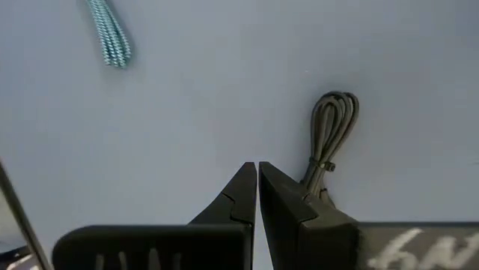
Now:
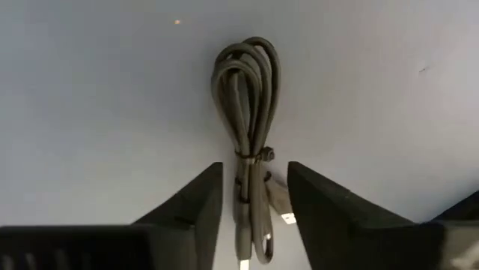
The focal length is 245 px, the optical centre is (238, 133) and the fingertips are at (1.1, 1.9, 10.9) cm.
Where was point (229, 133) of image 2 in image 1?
[313, 144]
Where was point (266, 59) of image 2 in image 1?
[350, 105]
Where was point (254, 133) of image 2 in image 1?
[328, 147]
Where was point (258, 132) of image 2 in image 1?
[330, 146]
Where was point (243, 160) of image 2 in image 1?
[314, 162]
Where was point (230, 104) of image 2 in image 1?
[319, 123]
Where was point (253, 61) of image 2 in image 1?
[343, 103]
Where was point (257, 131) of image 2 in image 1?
[330, 146]
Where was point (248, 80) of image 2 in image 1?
[336, 111]
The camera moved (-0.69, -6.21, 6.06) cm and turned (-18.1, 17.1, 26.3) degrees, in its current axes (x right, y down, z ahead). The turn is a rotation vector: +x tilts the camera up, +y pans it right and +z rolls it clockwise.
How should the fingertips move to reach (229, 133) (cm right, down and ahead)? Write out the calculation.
Match in image 1: (313, 144)
Lens distortion: small
Corrected for the turn = (313, 144) rotated by (18.1, -17.1, -26.3) degrees = (221, 50)
Disparity in y = 50 - 133 = -83 px
Pixels from centre = 50 - 133 = -83 px
Depth = (focal length · move down - pixels from centre · move ahead) / disparity = (245 · (-6.21) - (-83) · 6.06) / (-83) = (-1521.45 - (-502.98)) / (-83) = -1018.47 / (-83) = 12.3 cm
Right of the camera = (x - centre x) · depth / focal length = (229 - 238) · 12.3 / 245 = -0.5 cm
Down from the camera = (y - centre y) · depth / focal length = (133 - 133) · 12.3 / 245 = 0.0 cm
From the fingertips = (right, down, depth) - fingertips = (-0.5, 0.0, 12.3) - (1.1, 1.9, 10.9) = (-1.6, -1.9, 1.4) cm
Would closing now pinch that exact spot? no
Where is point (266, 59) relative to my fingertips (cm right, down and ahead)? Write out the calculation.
Match in image 1: (350, 105)
Lens distortion: small
Corrected for the turn = (350, 105) rotated by (18.1, -17.1, -26.3) degrees = (237, -5)
Disparity in y = -5 - 59 = -64 px
Pixels from centre = -5 - 133 = -138 px
Depth = (focal length · move down - pixels from centre · move ahead) / disparity = (245 · (-6.21) - (-138) · 6.06) / (-64) = (-1521.45 - (-836.28)) / (-64) = -685.17 / (-64) = 10.7 cm
Right of the camera = (x - centre x) · depth / focal length = (266 - 238) · 10.7 / 245 = 1.2 cm
Down from the camera = (y - centre y) · depth / focal length = (59 - 133) · 10.7 / 245 = -3.2 cm
From the fingertips = (right, down, depth) - fingertips = (1.2, -3.2, 10.7) - (1.1, 1.9, 10.9) = (0.1, -5.1, -0.2) cm
Would closing now pinch that exact spot? no
